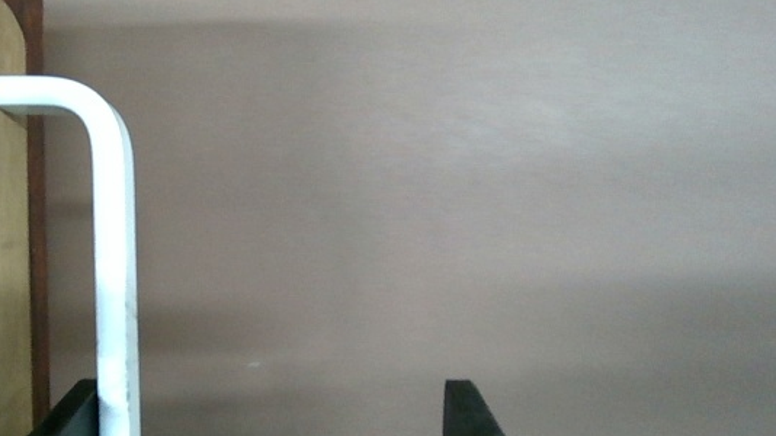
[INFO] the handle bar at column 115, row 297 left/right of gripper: Left.
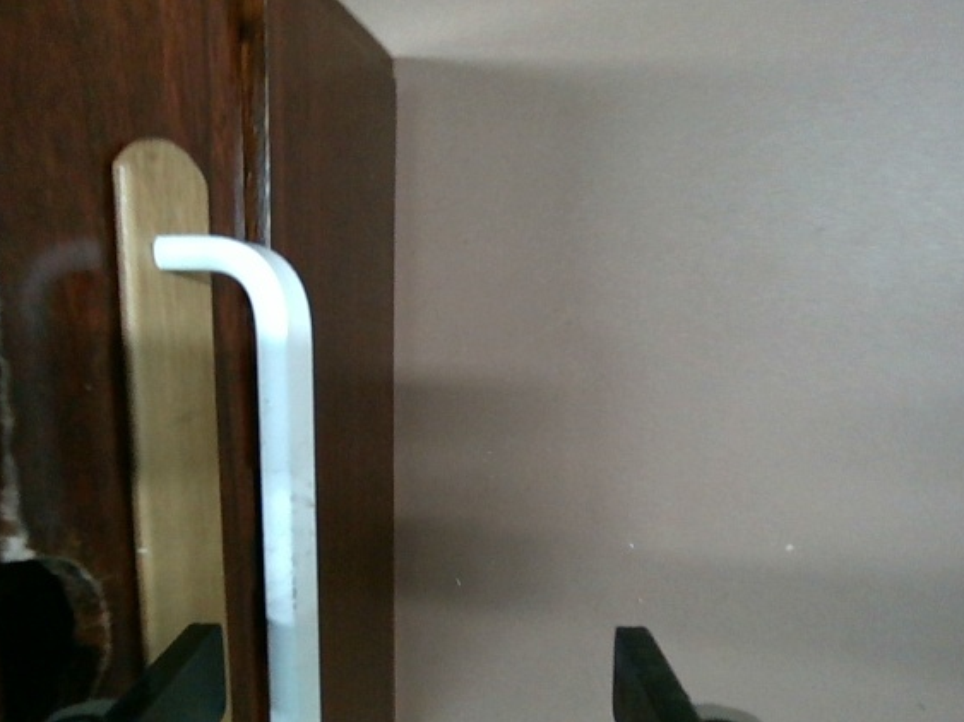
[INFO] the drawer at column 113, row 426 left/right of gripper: Left.
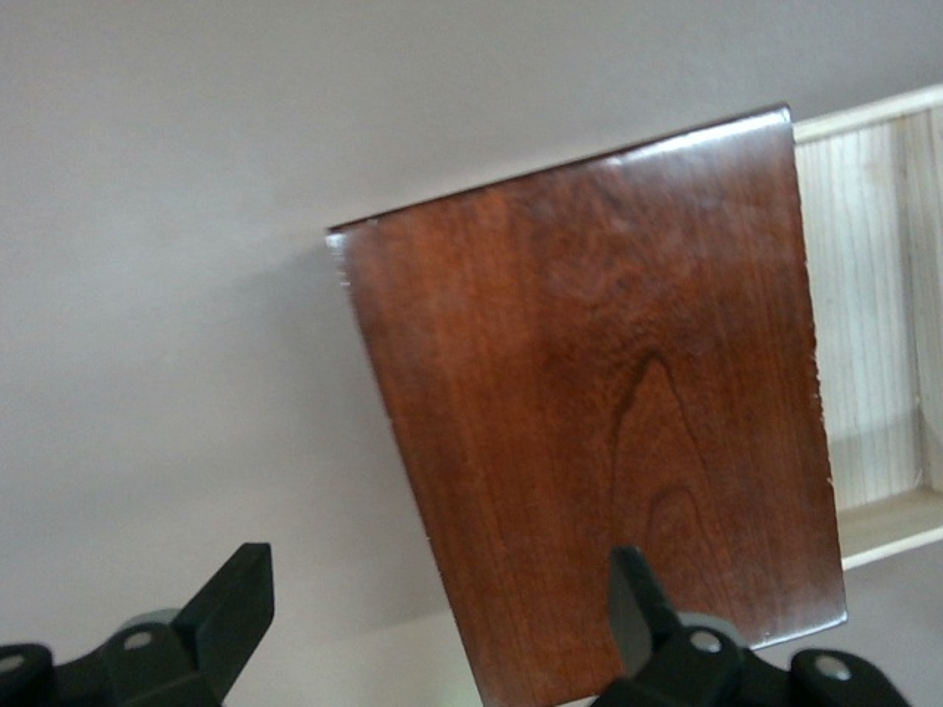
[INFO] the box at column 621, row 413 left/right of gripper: Right.
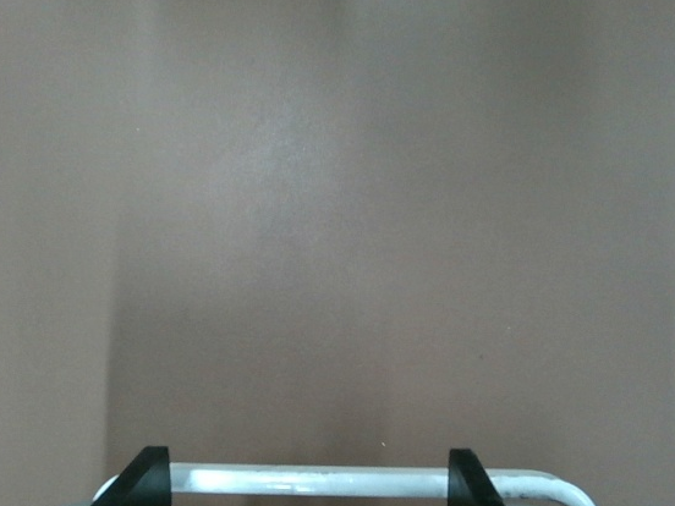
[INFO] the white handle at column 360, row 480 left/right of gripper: Right.
